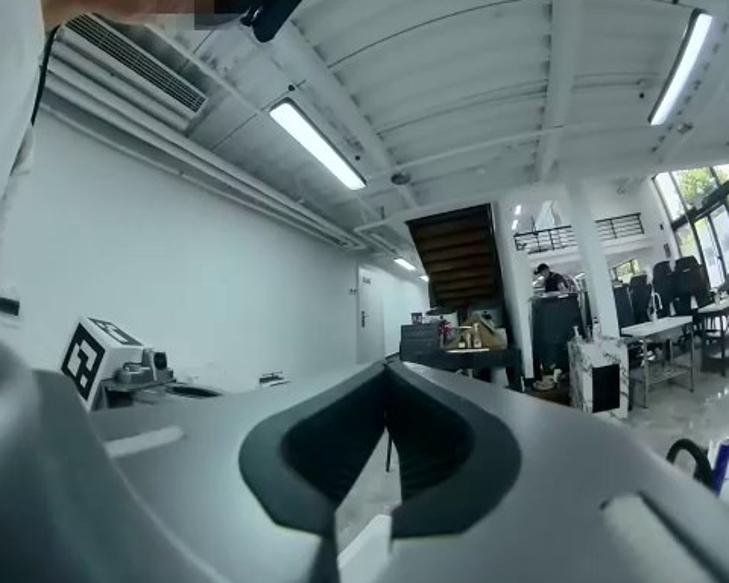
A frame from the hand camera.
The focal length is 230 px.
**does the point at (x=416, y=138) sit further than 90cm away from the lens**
Yes

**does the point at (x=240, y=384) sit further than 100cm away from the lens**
Yes

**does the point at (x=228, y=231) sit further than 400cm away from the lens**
No

